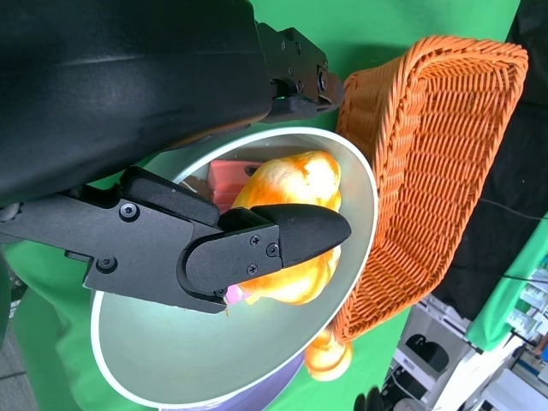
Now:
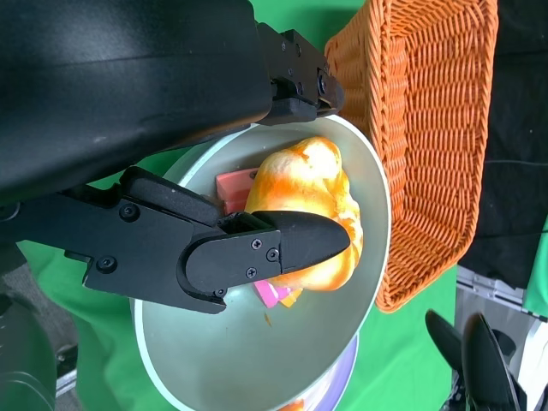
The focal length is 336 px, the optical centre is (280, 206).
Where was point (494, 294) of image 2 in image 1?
[443, 318]
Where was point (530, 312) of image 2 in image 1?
[469, 342]
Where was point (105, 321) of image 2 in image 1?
[68, 303]
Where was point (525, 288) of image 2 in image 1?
[472, 320]
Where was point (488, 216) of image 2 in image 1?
[460, 247]
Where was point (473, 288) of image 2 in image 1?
[426, 307]
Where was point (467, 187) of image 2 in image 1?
[448, 235]
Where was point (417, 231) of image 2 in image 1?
[392, 262]
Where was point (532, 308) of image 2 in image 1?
[472, 339]
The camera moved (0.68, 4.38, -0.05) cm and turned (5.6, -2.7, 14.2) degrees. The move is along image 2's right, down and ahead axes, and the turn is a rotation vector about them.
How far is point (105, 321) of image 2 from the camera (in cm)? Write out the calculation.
Same point in image 1: (68, 303)
Lens distortion: small
Without the rotation = (68, 303) rotated by (-5.6, 2.7, -14.2) degrees = (116, 385)
Shift in y = 385 − 321 = 64 px
Pixels from centre = 385 − 206 = 179 px
Depth = (focal length × move down − pixels from centre × move ahead) / shift = (336 × 4.38 − 179 × (-0.05)) / 64 = (1471.68 − (-8.95)) / 64 = 1480.63 / 64 = 23.1 cm
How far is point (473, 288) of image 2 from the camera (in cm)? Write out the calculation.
Same point in image 1: (426, 307)
Lens distortion: small
Without the rotation = (426, 307) rotated by (-5.6, 2.7, -14.2) degrees = (476, 303)
Shift in y = 303 − 288 = 15 px
Pixels from centre = 303 − 206 = 97 px
Depth = (focal length × move down − pixels from centre × move ahead) / shift = (336 × 4.38 − 97 × (-0.05)) / 15 = (1471.68 − (-4.85)) / 15 = 1476.53 / 15 = 98.4 cm
